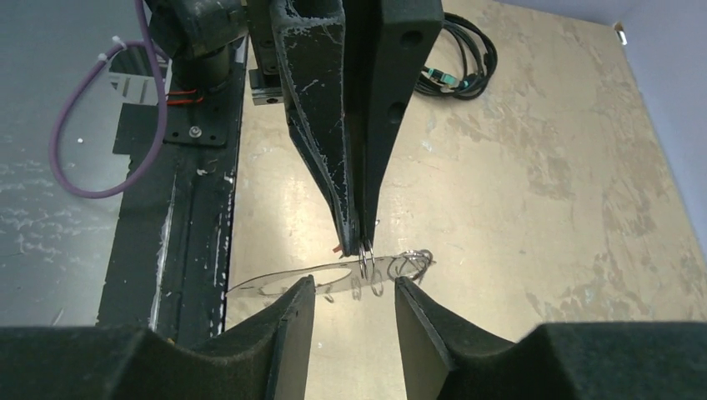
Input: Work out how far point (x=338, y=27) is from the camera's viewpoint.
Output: 4.2 inches or so.
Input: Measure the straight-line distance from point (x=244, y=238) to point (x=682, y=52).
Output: Close to 31.6 inches.
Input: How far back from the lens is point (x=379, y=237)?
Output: 17.3 inches or so.
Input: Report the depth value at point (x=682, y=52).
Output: About 25.1 inches from the camera.
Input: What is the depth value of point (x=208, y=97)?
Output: About 17.3 inches from the camera.
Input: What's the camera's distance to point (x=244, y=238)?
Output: Depth: 15.7 inches.
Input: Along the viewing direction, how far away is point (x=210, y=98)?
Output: It's roughly 17.3 inches from the lens.
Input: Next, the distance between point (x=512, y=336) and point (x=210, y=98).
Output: Straight line: 18.4 inches.
